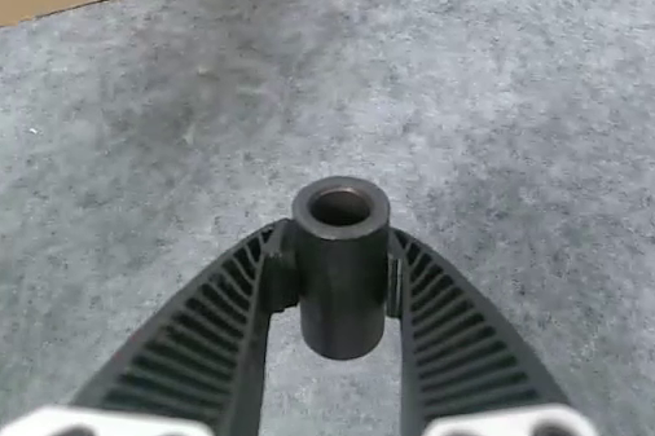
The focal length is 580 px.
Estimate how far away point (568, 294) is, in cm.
22.5
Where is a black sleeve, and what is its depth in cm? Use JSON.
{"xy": [341, 269], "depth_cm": 11.5}
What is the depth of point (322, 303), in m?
0.121
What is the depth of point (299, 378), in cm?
21.4
